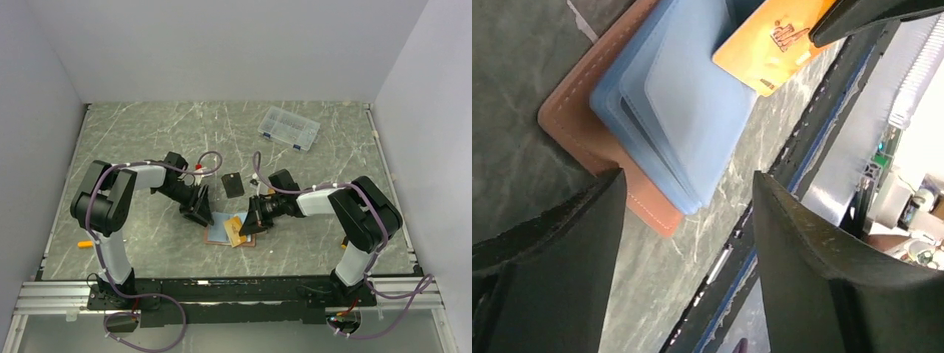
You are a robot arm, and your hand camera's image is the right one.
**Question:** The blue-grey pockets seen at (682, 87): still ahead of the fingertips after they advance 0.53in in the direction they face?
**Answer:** Yes

